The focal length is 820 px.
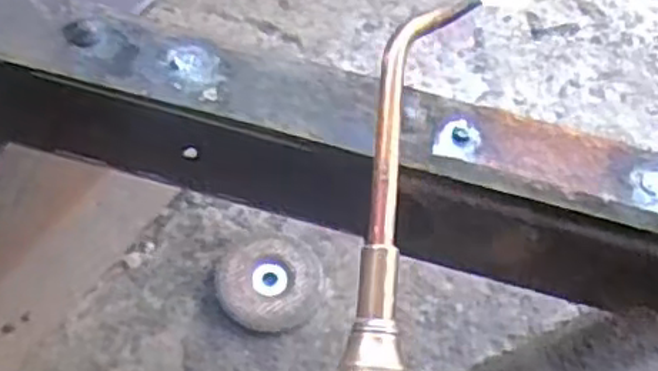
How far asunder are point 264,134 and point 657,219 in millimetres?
201

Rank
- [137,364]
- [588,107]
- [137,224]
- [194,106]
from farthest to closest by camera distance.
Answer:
1. [588,107]
2. [137,224]
3. [137,364]
4. [194,106]

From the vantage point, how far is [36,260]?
71.1 cm

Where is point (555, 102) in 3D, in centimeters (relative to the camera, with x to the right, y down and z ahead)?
(23.0, -8.5, 83.4)

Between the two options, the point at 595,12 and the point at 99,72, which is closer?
the point at 99,72

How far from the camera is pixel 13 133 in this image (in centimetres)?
49.2

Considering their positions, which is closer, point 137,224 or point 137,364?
point 137,364

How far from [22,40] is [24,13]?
0.021 m

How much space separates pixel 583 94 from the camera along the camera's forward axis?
841 mm

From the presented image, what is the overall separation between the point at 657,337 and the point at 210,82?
2.041 ft

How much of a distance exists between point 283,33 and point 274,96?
46.4 cm

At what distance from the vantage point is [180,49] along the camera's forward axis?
428 millimetres

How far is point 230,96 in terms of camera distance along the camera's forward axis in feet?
1.364

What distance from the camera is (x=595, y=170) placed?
1.382ft

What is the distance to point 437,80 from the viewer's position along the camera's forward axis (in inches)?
33.43

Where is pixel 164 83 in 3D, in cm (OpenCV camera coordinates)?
(-8.3, -5.1, 41.5)

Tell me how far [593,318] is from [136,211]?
0.466 m

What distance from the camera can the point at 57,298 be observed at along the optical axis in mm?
705

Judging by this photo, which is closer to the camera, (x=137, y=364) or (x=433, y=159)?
(x=433, y=159)

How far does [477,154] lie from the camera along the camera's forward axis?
16.44 inches

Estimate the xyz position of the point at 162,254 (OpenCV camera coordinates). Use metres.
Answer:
(-0.150, 0.062, 0.742)

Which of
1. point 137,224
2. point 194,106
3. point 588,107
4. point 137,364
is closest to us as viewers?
point 194,106

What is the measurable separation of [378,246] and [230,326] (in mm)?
442
